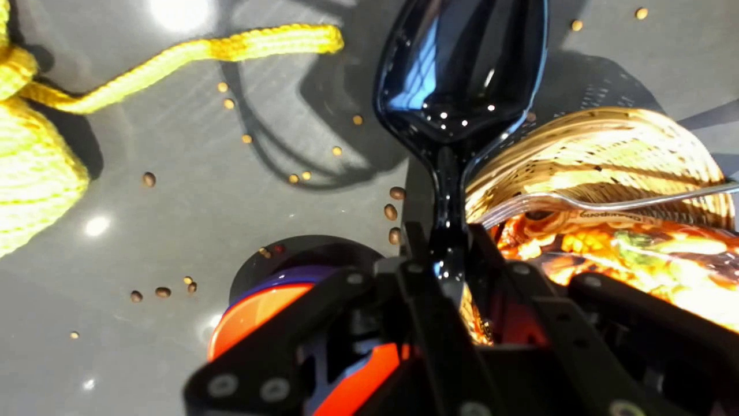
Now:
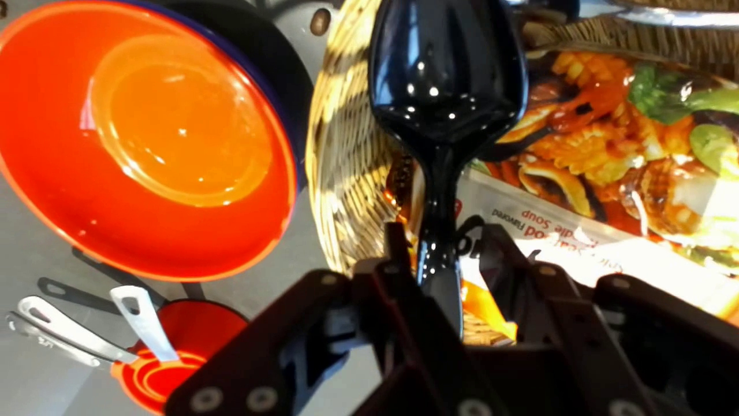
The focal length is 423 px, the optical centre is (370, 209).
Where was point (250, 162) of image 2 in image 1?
hidden
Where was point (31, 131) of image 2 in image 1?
hidden
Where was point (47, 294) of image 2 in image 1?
out of view
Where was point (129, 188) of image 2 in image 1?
hidden
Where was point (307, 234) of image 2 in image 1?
hidden
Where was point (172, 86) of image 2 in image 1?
hidden
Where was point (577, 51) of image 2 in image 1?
[574, 233]
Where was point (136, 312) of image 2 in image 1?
out of view
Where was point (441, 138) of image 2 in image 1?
moved
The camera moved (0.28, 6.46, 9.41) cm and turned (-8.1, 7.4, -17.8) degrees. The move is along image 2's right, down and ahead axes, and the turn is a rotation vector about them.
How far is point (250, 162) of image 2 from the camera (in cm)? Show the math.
In image 1: hidden, so can't triangulate
Depth: about 24.0 cm
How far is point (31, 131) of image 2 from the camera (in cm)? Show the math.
In image 1: hidden, so can't triangulate
Depth: about 20.4 cm
